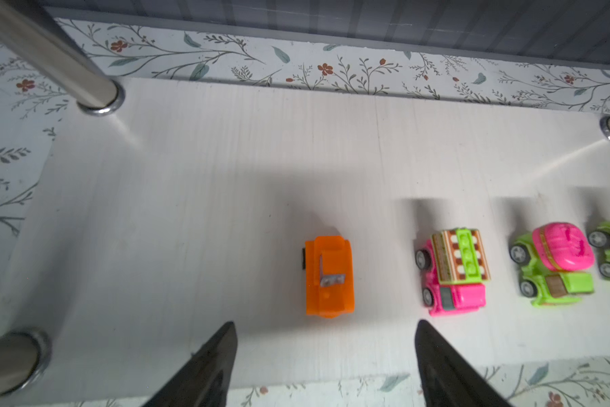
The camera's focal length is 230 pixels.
1. From this vantage point, how far off is the orange car @ (327,277) in centimeters?
Roughly 12.2cm.
2. What would it take, sideways and vertically, for the arm to point at the orange car @ (327,277) in centimeters?
0.2cm right, 0.0cm up.
